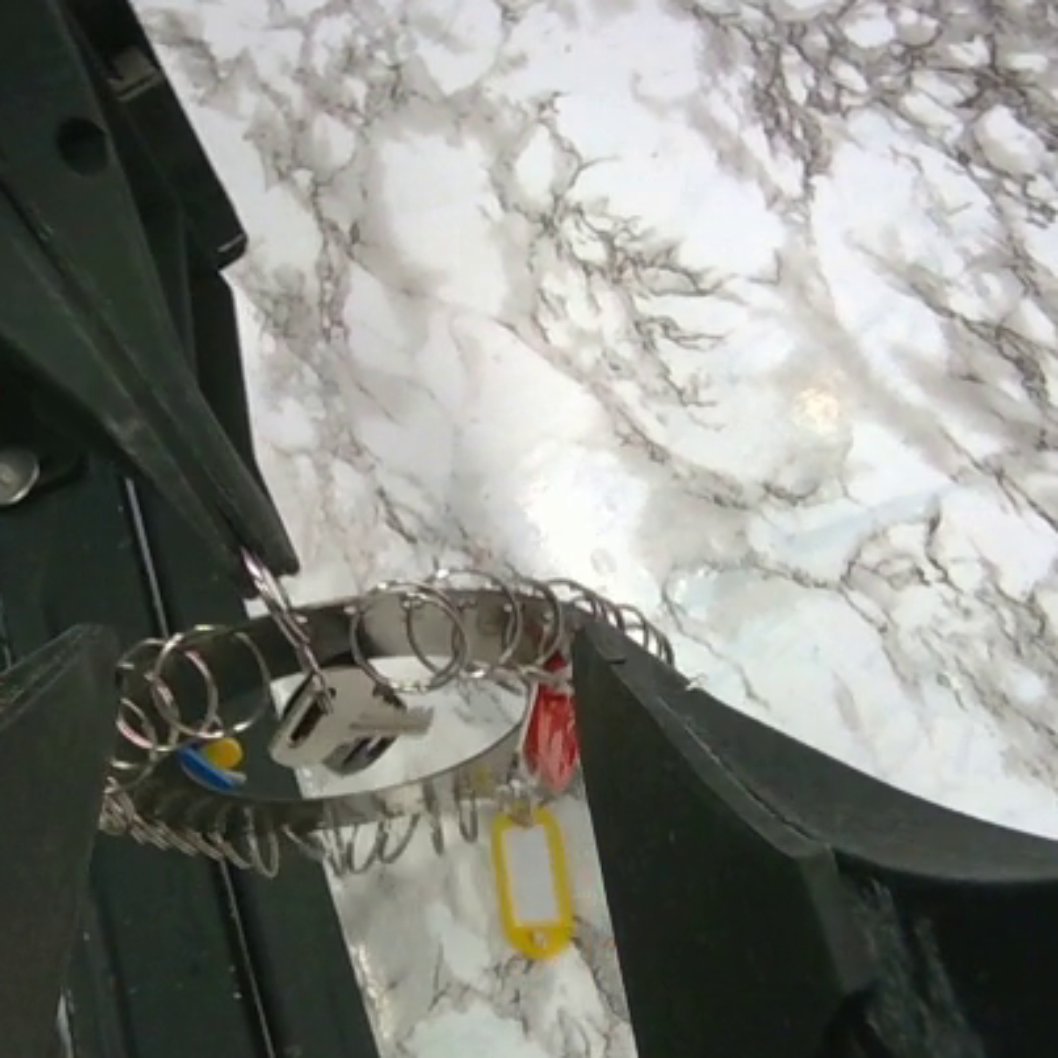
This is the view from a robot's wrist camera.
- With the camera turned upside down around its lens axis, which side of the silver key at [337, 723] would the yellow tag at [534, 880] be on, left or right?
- Left.
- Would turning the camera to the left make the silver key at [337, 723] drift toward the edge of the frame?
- No.
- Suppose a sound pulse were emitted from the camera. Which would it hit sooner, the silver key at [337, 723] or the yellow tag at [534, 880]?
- The silver key.
